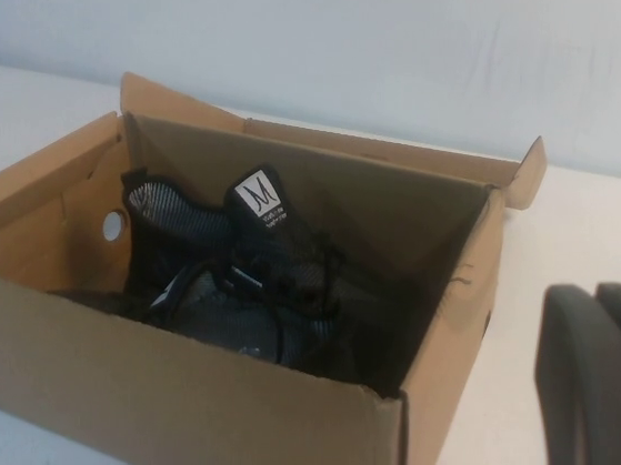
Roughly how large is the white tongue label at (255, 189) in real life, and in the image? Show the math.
True span ≈ 2.7 cm
Endpoints: (248, 178), (269, 211)
Span in the image = √((269 − 248)² + (211 − 178)²) = 39 px
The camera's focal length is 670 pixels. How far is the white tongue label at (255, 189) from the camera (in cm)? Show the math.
Depth = focal length × true span / span in the image = 670 × 2.7 / 39 = 46.4 cm
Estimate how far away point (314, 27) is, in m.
0.791
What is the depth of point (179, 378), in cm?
32.8
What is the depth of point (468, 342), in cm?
41.7
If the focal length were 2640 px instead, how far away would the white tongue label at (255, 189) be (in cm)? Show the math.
Depth = focal length × true span / span in the image = 2640 × 2.7 / 39 = 182.8 cm
